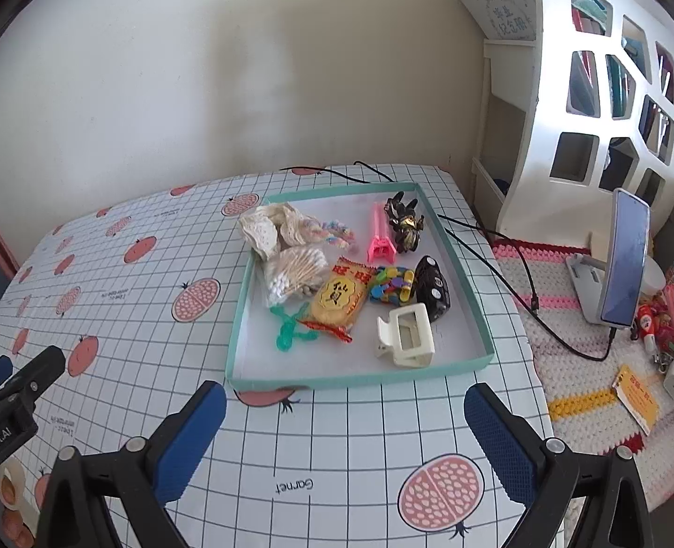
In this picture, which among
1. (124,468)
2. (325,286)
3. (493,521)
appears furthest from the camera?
(325,286)

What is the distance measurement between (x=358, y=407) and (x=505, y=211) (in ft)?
0.984

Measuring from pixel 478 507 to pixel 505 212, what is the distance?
1.098 ft

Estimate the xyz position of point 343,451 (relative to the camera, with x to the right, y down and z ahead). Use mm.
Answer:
(4, 138, 195)

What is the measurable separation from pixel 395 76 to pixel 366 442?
23.59 inches

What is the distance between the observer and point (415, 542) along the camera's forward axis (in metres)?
0.134

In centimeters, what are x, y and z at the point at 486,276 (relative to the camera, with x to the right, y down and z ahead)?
(17.8, 0.0, 31.3)

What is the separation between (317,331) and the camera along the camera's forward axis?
0.251 meters

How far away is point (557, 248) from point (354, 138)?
1.465ft

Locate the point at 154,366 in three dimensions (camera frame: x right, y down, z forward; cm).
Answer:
(-20.2, 9.7, 25.8)

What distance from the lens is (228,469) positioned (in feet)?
0.606

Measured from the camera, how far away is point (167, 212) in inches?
19.85

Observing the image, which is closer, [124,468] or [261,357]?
[124,468]

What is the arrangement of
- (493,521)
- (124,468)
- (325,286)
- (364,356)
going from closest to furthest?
(124,468), (493,521), (364,356), (325,286)

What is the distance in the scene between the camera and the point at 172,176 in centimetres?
63.0

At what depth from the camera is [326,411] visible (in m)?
0.220

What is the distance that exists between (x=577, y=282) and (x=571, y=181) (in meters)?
0.141

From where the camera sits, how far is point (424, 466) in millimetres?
178

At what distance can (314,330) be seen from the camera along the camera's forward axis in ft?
0.825

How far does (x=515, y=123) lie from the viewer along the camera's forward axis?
1.528ft

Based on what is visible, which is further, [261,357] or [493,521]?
[261,357]

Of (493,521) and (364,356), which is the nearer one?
(493,521)

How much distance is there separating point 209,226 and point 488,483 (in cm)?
49.7
